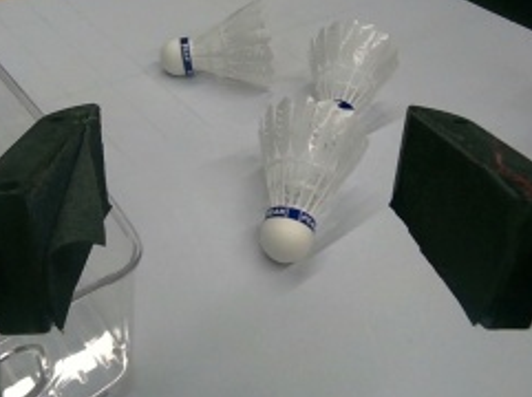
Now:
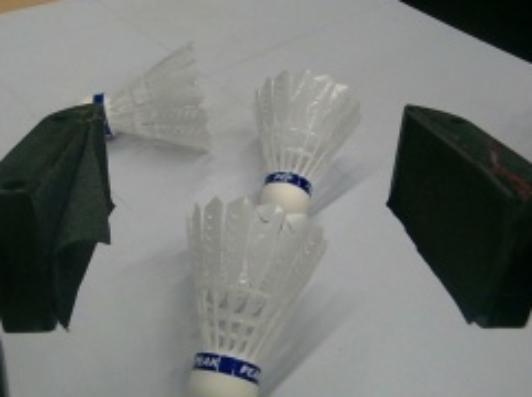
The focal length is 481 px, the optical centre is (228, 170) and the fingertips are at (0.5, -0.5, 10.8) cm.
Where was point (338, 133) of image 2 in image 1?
[379, 73]
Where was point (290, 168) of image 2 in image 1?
[338, 96]
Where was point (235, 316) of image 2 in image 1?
[298, 181]
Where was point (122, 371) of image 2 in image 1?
[209, 227]
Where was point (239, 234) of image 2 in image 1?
[304, 123]
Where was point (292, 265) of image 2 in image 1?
[342, 152]
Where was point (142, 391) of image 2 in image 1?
[224, 240]
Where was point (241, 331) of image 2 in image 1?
[302, 192]
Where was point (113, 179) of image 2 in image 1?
[196, 105]
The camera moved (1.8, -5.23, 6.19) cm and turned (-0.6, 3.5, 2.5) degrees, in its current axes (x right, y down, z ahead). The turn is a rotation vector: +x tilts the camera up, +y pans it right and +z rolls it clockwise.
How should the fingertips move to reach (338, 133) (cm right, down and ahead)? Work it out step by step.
In image 1: (379, 73)
Lens distortion: small
Without the rotation = (379, 73) rotated by (0.6, -3.5, -2.5) degrees = (343, 64)
Shift in y = 64 - 133 = -69 px
Pixels from centre = 64 - 170 = -106 px
Depth = (focal length * move down - pixels from centre * move ahead) / shift = (481 * (-5.23) - (-106) * 6.19) / (-69) = (-2515.63 - (-656.14)) / (-69) = -1859.49 / (-69) = 26.9 cm
Right of the camera = (x - centre x) * depth / focal length = (338 - 228) * 26.9 / 481 = 6.2 cm
Down from the camera = (y - centre y) * depth / focal length = (133 - 170) * 26.9 / 481 = -2.1 cm
From the fingertips = (right, down, depth) - fingertips = (6.2, -2.1, 26.9) - (0.5, -0.5, 10.8) = (5.7, -1.6, 16.1) cm
Is that point where the fingertips would close? no
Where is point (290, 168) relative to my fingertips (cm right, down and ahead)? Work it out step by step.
In image 1: (338, 96)
Lens distortion: small
Without the rotation = (338, 96) rotated by (0.6, -3.5, -2.5) degrees = (304, 88)
Shift in y = 88 - 168 = -80 px
Pixels from centre = 88 - 170 = -82 px
Depth = (focal length * move down - pixels from centre * move ahead) / shift = (481 * (-5.23) - (-82) * 6.19) / (-80) = (-2515.63 - (-507.58)) / (-80) = -2008.05 / (-80) = 25.1 cm
Right of the camera = (x - centre x) * depth / focal length = (290 - 228) * 25.1 / 481 = 3.2 cm
Down from the camera = (y - centre y) * depth / focal length = (168 - 170) * 25.1 / 481 = -0.1 cm
From the fingertips = (right, down, depth) - fingertips = (3.2, -0.1, 25.1) - (0.5, -0.5, 10.8) = (2.7, 0.4, 14.3) cm
Is that point where the fingertips would close? no
